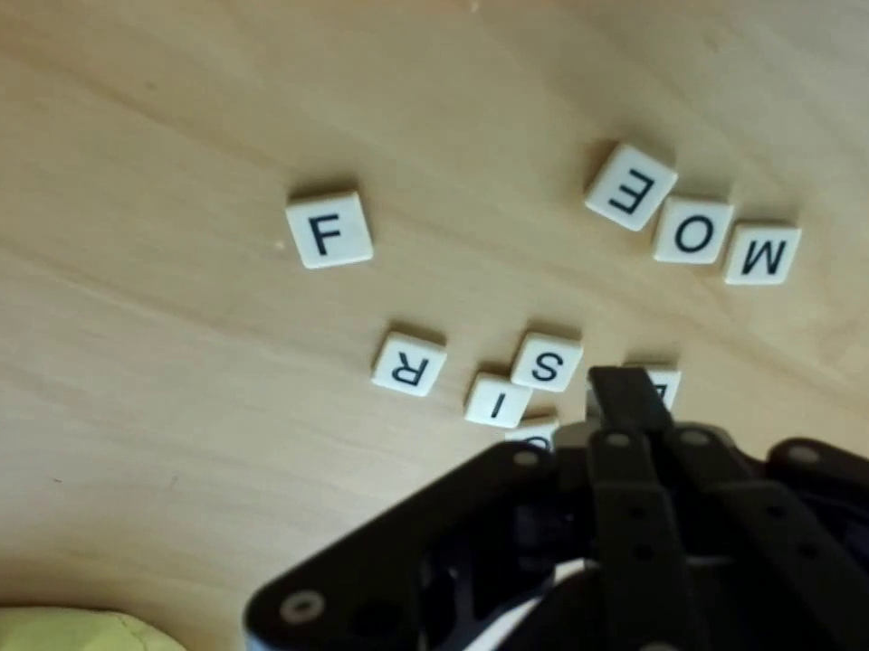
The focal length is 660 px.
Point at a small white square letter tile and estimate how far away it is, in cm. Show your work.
Location: (765, 245)
Endpoints: (729, 254), (794, 255)
Apparent size = sqrt((794 - 729)^2 + (255 - 254)^2) = 65 px
Physical size: about 2.0 cm
Depth = focal length * physical size / apparent size = 660 * 2.0 / 65 = 20.3 cm
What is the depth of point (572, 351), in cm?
20.5
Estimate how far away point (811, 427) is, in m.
0.244
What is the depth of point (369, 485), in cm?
23.7
